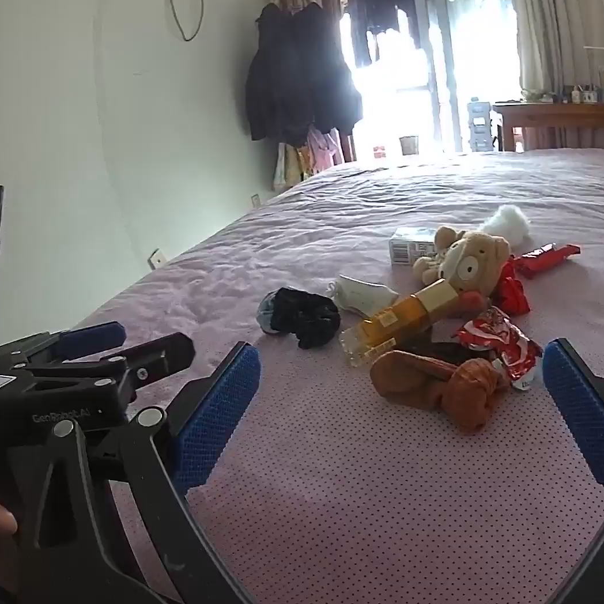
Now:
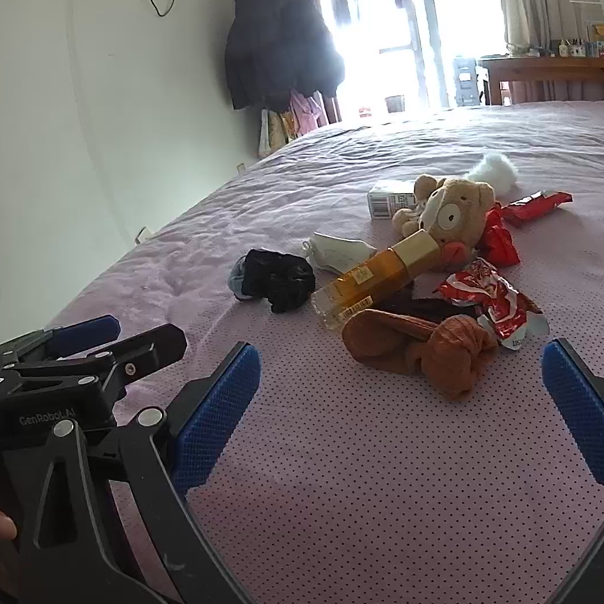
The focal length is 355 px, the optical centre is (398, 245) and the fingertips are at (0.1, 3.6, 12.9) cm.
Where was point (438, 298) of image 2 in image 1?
[456, 343]
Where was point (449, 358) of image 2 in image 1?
[467, 395]
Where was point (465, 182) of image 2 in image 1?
[483, 237]
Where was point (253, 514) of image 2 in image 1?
[283, 529]
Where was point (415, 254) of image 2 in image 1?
[436, 301]
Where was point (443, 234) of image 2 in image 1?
[462, 284]
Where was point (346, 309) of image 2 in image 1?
[371, 349]
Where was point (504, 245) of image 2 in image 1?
[516, 295]
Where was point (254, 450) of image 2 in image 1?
[284, 472]
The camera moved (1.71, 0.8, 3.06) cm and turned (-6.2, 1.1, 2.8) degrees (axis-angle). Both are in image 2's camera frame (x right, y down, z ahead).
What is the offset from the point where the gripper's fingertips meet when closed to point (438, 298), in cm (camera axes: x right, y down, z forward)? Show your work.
In image 1: (456, 343)
Lens distortion: too large to triangulate
Depth by eye: about 30.4 cm
Right of the camera = (x - centre x) * depth / focal length = (438 - 398) * 30.4 / 355 = 3.4 cm
Down from the camera = (y - centre y) * depth / focal length = (298 - 245) * 30.4 / 355 = 4.5 cm
From the fingertips = (right, down, depth) - fingertips = (3.4, 4.5, 30.4) - (0.1, 3.6, 12.9) = (3.3, 0.9, 17.5) cm
If I closed now, would that point be between the fingertips? no
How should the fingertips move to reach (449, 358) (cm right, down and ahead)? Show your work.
In image 1: (467, 395)
Lens distortion: too large to triangulate
Depth by eye: about 21.7 cm
Right of the camera: about 3.2 cm
Down from the camera: about 7.2 cm
From the fingertips = (right, down, depth) - fingertips = (3.2, 7.2, 21.7) - (0.1, 3.6, 12.9) = (3.1, 3.6, 8.8) cm
If I closed now, would that point be between the fingertips? no
